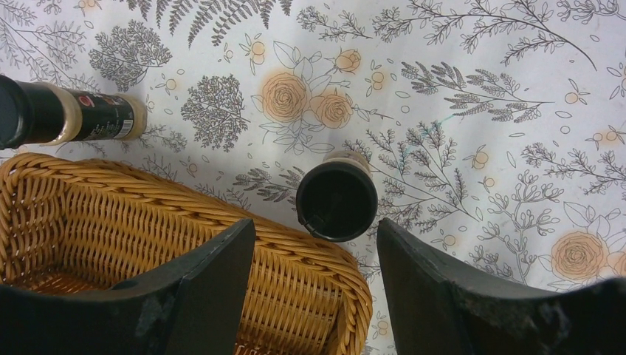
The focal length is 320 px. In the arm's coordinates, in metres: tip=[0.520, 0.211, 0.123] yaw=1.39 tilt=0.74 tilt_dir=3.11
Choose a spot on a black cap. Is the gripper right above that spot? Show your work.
Black cap: at (335, 196)
Where the gripper would land: (317, 214)
Error right in the picture ~ 0.009 m
Error up in the picture ~ 0.010 m
Picture right, in the arm's axes = (cos(yaw), sin(yaw)) = (cos(1.39), sin(1.39)) = (0.180, 0.984)
Picture up, in the arm's axes = (-sin(yaw), cos(yaw)) = (-0.984, 0.180)
Move = error right * picture right + error up * picture up = 0.009 * (0.180, 0.984) + 0.010 * (-0.984, 0.180) = (-0.008, 0.011) m
New position = tip + move = (0.520, 0.211) + (-0.008, 0.011) = (0.512, 0.222) m
Length of the move = sqrt((-0.008)**2 + 0.011**2) = 0.014 m
Lined up (within 0.02 m)? 0.014 < 0.02, so yes
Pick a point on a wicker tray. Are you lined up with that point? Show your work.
Wicker tray: at (98, 220)
Where the gripper would land: (317, 214)
Error right in the picture ~ -0.216 m
Error up in the picture ~ -0.035 m
Picture right, in the arm's axes = (cos(yaw), sin(yaw)) = (cos(1.39), sin(1.39)) = (0.180, 0.984)
Picture up, in the arm's axes = (-sin(yaw), cos(yaw)) = (-0.984, 0.180)
Move = error right * picture right + error up * picture up = -0.216 * (0.180, 0.984) + (-0.035) * (-0.984, 0.180) = (-0.004, -0.219) m
New position = tip + move = (0.520, 0.211) + (-0.004, -0.219) = (0.516, -0.008) m
Length of the move = sqrt((-0.004)**2 + (-0.219)**2) = 0.219 m
Lined up (within 0.02 m)? 0.219 >= 0.02, so no
